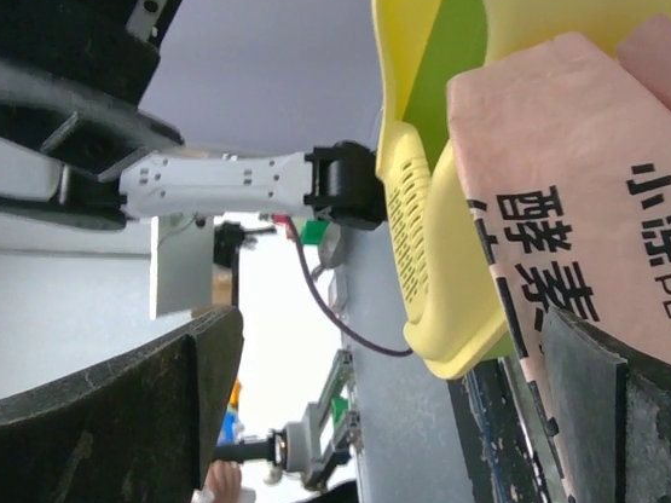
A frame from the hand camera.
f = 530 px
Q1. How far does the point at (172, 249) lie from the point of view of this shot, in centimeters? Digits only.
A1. 115.1

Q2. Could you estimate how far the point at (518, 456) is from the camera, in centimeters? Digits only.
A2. 42.1

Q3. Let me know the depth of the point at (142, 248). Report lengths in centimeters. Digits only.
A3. 344.5

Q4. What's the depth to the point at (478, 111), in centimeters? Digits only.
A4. 18.2

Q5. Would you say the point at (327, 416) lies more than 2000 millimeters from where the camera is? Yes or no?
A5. No

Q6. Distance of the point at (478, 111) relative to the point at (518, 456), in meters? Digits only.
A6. 0.341

